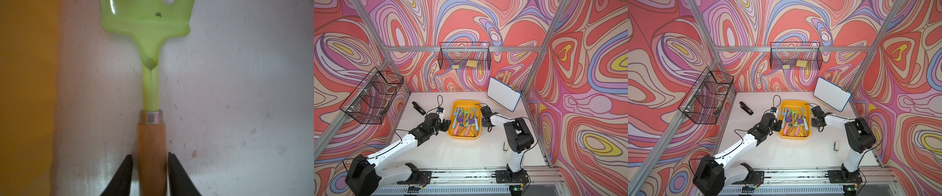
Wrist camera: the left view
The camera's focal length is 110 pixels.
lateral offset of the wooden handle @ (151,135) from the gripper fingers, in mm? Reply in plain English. Close to 1 millimeter to the left.
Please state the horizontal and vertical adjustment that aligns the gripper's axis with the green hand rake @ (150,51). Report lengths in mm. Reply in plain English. 2 millimeters to the left and 80 millimeters up, roughly.
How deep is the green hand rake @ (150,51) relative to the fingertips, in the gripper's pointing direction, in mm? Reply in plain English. Estimated 29 millimeters.
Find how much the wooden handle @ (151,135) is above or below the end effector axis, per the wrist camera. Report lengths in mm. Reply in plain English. Approximately 30 millimeters up.
